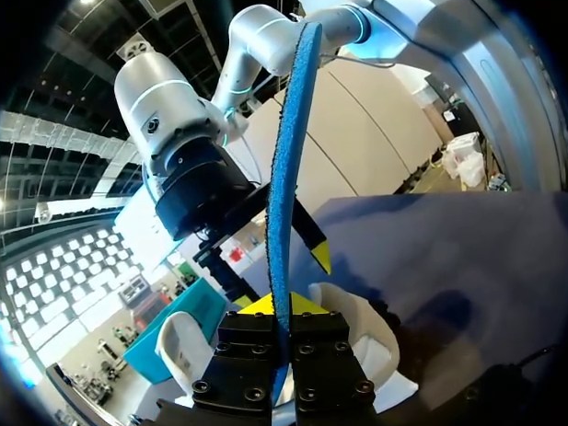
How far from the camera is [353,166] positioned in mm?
2139

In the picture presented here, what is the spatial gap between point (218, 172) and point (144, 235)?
176.0 centimetres

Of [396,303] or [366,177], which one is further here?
[366,177]

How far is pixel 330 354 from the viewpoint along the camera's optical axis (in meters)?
0.059

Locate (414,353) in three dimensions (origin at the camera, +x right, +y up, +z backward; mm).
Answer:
(118, -125, -110)

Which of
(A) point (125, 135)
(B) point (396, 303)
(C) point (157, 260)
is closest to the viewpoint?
(B) point (396, 303)

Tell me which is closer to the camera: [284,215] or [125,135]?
[284,215]

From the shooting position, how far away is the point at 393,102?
6.464 ft

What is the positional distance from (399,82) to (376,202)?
103.64 inches

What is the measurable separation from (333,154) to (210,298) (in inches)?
77.90

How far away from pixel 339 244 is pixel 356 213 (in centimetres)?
13.8

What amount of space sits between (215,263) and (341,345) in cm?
16.7

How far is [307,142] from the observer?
2.097m

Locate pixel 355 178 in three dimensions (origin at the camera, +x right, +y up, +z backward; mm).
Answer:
(844, 415, -2161)

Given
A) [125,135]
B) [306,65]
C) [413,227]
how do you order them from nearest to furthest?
[306,65] < [413,227] < [125,135]

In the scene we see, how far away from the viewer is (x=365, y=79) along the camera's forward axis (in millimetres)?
1931

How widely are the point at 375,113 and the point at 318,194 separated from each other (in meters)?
1.297

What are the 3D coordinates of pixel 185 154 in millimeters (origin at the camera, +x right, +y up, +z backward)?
(-94, 57, -163)

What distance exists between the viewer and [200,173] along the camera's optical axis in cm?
12.1

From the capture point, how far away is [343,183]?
85.46 inches

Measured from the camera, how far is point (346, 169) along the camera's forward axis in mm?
2146

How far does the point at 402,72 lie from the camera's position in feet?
5.709

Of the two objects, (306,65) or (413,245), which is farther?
(413,245)
